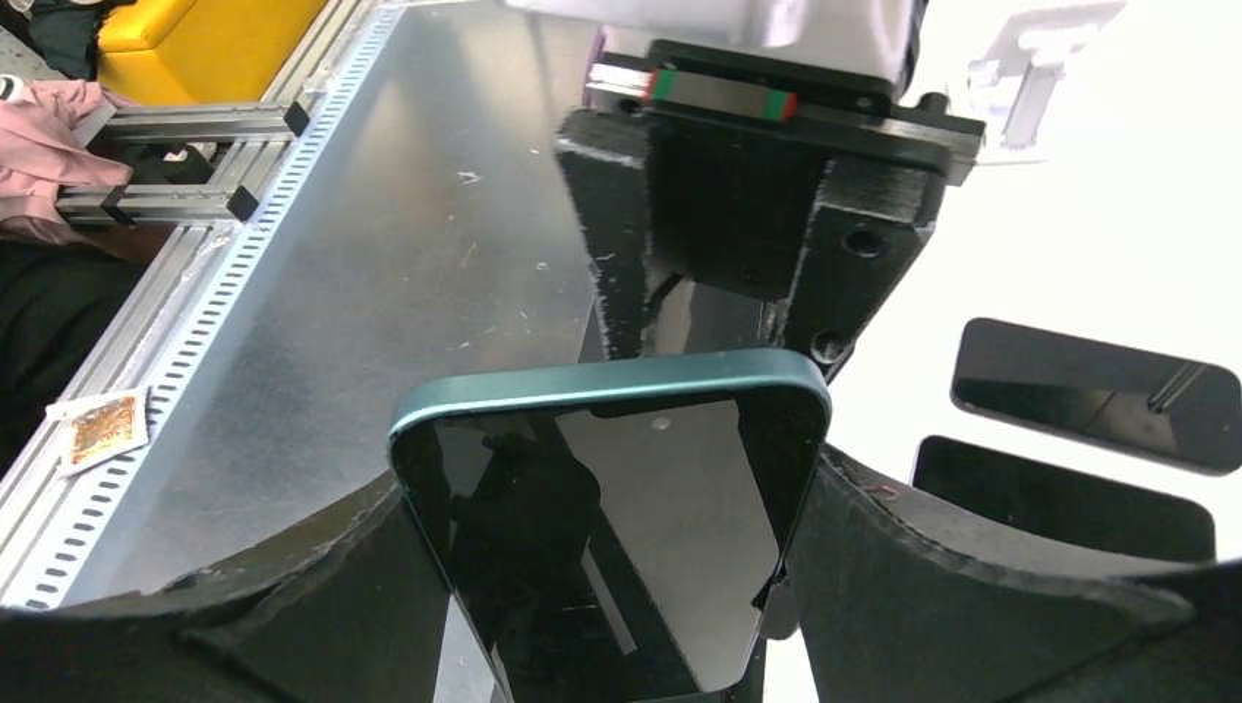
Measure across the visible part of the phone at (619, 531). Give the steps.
Physical size ≈ 6.8 cm
Opposite edges: (429, 549), (797, 515)
Size in pixels = √((797 − 429)² + (549 − 515)²) = 370 px
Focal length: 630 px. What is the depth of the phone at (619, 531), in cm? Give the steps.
Depth = focal length × physical size ÷ size in pixels = 630 × 6.8 ÷ 370 = 11.6 cm
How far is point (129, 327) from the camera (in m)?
0.566
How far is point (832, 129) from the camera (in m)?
0.120
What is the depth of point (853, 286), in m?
0.131
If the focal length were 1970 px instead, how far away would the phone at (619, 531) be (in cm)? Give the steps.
Depth = focal length × physical size ÷ size in pixels = 1970 × 6.8 ÷ 370 = 36.2 cm
